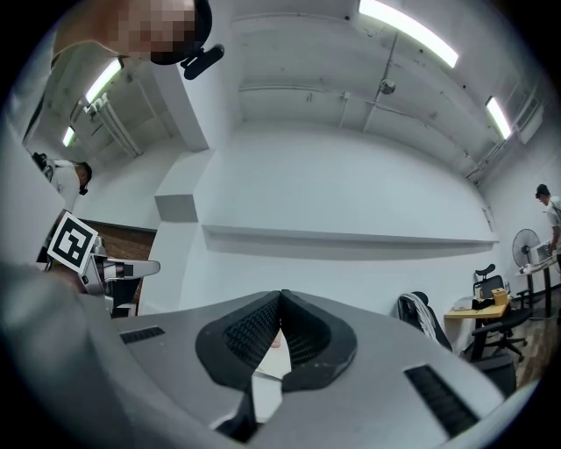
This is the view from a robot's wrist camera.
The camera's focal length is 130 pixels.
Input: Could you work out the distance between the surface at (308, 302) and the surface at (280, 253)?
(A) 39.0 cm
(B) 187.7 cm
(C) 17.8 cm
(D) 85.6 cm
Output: (D) 85.6 cm
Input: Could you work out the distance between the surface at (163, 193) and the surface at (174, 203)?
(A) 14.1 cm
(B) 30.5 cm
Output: (A) 14.1 cm
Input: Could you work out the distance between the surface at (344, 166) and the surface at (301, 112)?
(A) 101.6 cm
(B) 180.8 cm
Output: (A) 101.6 cm
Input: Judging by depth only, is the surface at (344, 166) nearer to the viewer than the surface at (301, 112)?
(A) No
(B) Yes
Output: (B) Yes
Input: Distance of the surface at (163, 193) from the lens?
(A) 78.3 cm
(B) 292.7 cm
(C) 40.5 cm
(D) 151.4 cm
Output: (A) 78.3 cm
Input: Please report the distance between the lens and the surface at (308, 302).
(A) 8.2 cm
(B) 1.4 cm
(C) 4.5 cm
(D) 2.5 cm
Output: (A) 8.2 cm
